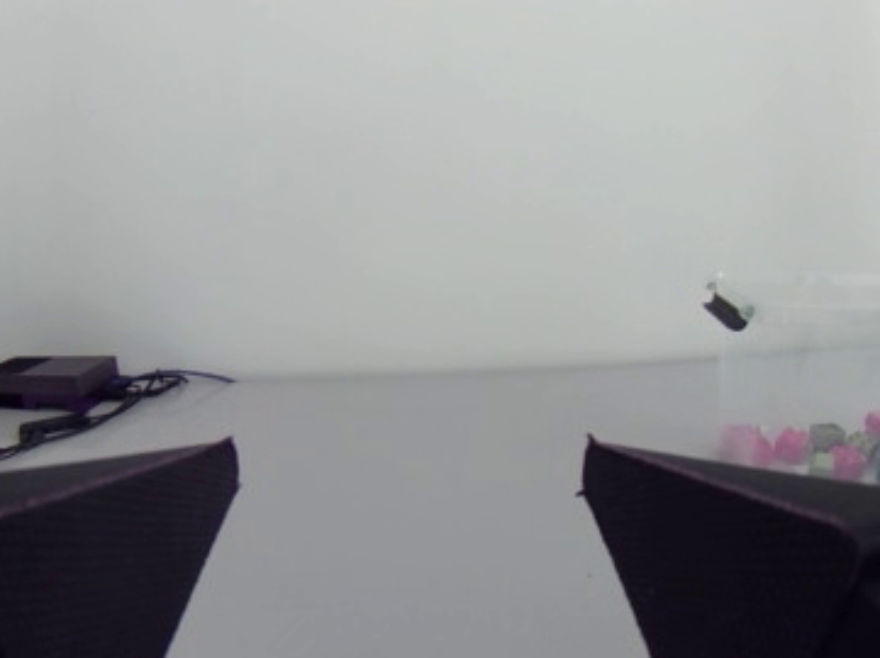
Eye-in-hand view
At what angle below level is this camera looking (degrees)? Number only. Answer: 13
